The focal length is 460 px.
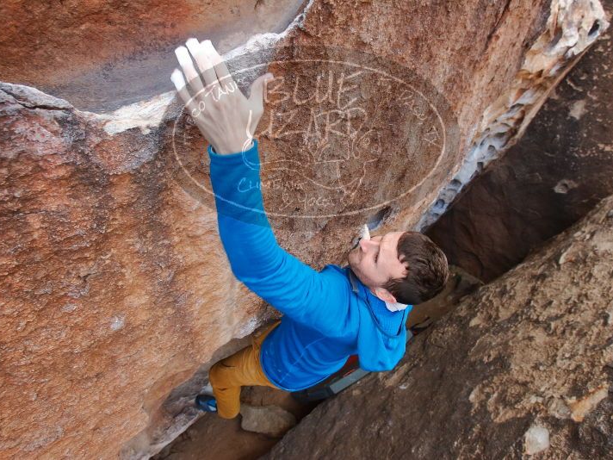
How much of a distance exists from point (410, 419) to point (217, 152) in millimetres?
1450

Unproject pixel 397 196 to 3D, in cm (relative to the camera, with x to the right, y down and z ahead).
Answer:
(36, -13, 180)

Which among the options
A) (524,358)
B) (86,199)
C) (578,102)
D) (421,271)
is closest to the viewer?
(86,199)

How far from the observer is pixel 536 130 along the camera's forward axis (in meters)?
2.58

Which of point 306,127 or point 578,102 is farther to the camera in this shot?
point 578,102

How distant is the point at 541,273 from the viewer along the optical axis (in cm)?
200

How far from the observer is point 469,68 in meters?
1.56

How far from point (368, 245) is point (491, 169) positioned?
6.06 ft

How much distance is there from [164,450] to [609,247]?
7.50 ft

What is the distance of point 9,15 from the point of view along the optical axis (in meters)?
0.92

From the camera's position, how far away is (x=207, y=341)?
1559 millimetres

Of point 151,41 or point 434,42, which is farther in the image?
point 434,42

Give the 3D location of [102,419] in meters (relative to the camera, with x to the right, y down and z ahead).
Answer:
(-0.63, 0.58, 1.42)

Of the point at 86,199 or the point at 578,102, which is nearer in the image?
the point at 86,199

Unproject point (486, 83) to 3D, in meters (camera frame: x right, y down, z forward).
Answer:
(0.68, -0.56, 1.74)

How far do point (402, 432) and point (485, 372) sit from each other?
0.40m

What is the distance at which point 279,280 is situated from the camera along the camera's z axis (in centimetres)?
102

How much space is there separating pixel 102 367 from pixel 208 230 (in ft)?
1.58

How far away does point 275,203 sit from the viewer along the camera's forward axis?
1339 millimetres

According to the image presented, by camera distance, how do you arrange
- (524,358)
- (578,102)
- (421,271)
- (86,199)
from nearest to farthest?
(86,199) < (421,271) < (524,358) < (578,102)

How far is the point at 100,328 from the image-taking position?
118 centimetres

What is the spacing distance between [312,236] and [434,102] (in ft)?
1.98

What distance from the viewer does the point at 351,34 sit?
3.71ft
